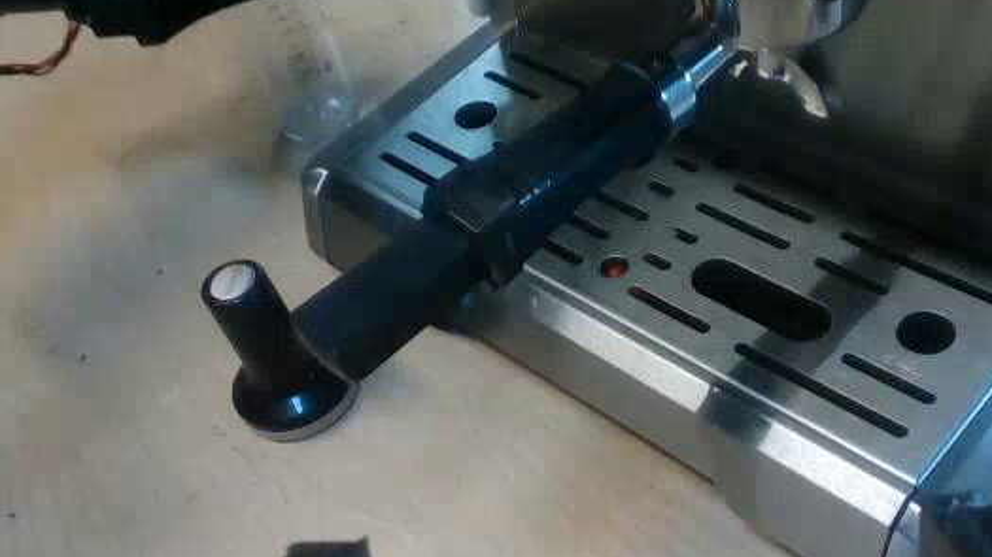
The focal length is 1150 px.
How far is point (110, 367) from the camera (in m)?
0.51
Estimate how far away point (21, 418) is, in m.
0.50
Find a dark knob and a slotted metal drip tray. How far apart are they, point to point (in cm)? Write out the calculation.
Dark knob: pixel (284, 389), depth ≈ 46.3 cm
Slotted metal drip tray: pixel (855, 337), depth ≈ 38.7 cm
Offset across the image ≈ 21.4 cm
Depth offset = 46.3 − 38.7 = 7.6 cm
Total distance = √(offset across the image² + depth offset²) = √(21.4² + 7.6²) = 22.7 cm
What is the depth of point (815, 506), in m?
0.36
